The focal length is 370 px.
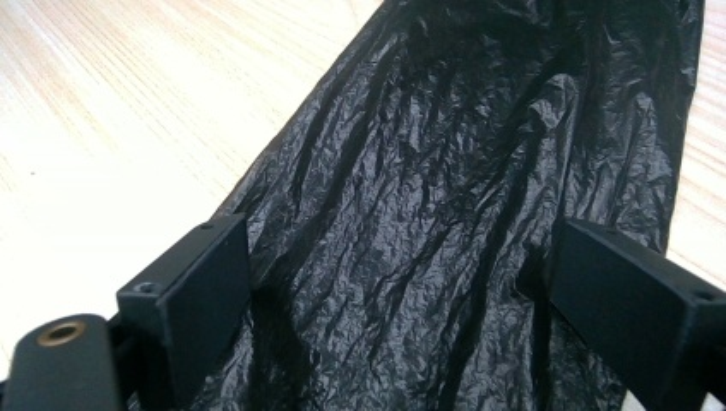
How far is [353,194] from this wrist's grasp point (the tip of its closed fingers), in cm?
1.6

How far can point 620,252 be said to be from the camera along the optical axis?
72 mm

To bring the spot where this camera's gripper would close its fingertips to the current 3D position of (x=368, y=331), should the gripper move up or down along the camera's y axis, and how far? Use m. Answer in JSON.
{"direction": "down", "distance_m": 0.027}

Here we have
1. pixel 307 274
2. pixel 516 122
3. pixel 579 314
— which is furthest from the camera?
pixel 516 122

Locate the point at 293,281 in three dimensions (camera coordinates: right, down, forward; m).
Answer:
(-0.019, 0.021, 0.100)

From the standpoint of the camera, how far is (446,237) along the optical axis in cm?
11.1

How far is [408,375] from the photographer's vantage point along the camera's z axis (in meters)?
0.095

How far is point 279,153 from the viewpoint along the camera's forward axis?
0.402 ft

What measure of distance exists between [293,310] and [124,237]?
0.182ft

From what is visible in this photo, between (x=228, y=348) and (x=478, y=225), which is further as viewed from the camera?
(x=478, y=225)

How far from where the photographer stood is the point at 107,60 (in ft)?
0.476

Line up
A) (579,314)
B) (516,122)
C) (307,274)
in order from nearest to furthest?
(579,314)
(307,274)
(516,122)

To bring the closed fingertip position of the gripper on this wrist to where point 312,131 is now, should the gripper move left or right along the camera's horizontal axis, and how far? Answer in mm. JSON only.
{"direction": "left", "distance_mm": 26}

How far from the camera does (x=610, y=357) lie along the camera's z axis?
0.244 feet

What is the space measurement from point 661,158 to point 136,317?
0.152 m

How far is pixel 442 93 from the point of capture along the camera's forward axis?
139 millimetres

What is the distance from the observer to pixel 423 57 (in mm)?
147

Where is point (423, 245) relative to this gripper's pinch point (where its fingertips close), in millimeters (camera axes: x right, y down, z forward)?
(9, 5, -3)

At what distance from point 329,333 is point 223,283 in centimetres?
3.5

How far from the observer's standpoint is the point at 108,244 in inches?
4.23

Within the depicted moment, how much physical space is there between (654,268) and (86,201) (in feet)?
0.483

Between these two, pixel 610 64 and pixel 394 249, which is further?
pixel 610 64

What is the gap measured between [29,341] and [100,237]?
6.6 centimetres

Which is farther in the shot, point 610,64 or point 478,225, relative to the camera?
point 610,64

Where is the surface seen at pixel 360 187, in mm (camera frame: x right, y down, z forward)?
(-1, -6, 118)

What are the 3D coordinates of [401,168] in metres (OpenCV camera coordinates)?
(0.013, -0.012, 0.122)

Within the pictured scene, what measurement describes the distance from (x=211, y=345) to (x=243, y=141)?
0.075 metres
